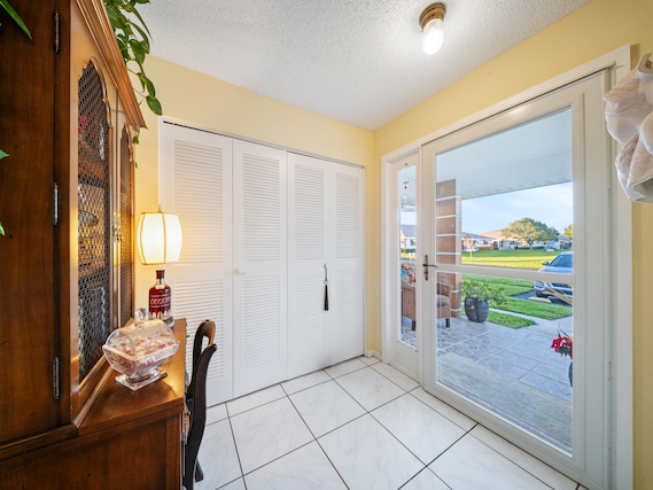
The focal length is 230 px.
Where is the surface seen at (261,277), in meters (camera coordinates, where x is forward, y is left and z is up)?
(2.01, 0.60, -0.28)

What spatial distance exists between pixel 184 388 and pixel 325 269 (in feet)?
5.73

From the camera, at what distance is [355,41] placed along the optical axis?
1500 mm

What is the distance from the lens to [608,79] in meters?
1.29

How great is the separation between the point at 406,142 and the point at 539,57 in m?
0.97

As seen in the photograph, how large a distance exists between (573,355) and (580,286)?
0.40m

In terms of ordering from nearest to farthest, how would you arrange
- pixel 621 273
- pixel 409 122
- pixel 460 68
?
pixel 621 273
pixel 460 68
pixel 409 122

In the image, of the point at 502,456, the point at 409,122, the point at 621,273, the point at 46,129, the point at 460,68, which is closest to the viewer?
the point at 46,129

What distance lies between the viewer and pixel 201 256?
174cm

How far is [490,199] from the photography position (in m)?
1.80

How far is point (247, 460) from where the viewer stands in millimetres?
1361

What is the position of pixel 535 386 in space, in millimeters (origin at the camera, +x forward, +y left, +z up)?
(1626, -1370, -935)

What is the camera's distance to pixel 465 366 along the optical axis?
77.1 inches

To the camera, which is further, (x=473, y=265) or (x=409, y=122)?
(x=409, y=122)

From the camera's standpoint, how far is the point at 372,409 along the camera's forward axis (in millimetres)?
1827

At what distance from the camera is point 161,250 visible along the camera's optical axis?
128 centimetres

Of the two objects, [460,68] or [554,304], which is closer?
[554,304]

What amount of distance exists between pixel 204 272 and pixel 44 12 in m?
1.52

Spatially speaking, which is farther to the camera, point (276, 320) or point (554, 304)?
point (276, 320)

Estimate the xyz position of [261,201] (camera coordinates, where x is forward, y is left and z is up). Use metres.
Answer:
(2.00, 0.59, 0.38)

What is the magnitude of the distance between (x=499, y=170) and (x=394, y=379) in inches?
77.7

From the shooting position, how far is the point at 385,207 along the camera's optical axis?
253 centimetres

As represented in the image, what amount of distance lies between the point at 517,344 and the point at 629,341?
553 mm
